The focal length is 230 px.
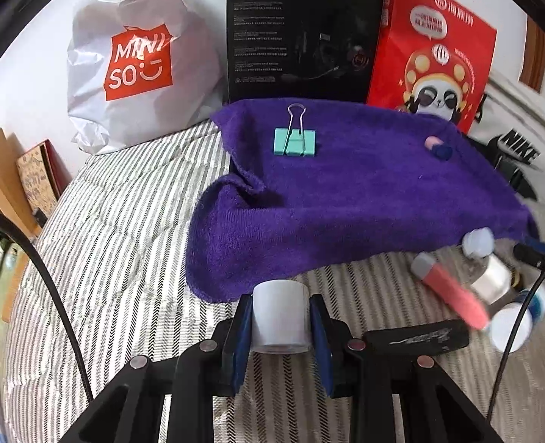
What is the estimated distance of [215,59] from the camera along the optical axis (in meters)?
0.251

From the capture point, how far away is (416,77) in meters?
0.250

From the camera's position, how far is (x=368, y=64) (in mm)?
262

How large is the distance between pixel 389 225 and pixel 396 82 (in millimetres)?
271

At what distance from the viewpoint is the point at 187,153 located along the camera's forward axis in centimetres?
24.8

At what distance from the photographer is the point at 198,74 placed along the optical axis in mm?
240

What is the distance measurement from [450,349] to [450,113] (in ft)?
1.266

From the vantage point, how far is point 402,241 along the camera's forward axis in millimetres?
143

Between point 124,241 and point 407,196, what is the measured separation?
0.829ft

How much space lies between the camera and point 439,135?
279 millimetres

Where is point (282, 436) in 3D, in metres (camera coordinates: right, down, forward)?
(0.004, 0.105, 0.078)

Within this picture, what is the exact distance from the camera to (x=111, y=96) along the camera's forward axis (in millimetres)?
196

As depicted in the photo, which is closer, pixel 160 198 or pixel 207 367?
pixel 207 367

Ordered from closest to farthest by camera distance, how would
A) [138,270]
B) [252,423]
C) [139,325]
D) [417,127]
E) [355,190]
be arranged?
[252,423] < [139,325] < [138,270] < [355,190] < [417,127]

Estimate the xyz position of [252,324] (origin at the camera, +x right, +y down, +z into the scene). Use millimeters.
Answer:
(-9, 45, 96)

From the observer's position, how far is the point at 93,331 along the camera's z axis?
0.109 metres

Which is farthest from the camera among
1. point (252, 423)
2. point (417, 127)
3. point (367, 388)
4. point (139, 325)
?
point (417, 127)

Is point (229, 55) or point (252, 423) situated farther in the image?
point (229, 55)

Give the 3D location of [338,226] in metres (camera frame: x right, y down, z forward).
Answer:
(0.038, 0.003, 0.130)

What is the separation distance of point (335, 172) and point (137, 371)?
0.210m

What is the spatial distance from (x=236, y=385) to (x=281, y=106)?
282mm

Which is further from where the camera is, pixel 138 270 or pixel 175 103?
pixel 175 103

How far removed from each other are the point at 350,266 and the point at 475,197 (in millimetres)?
216
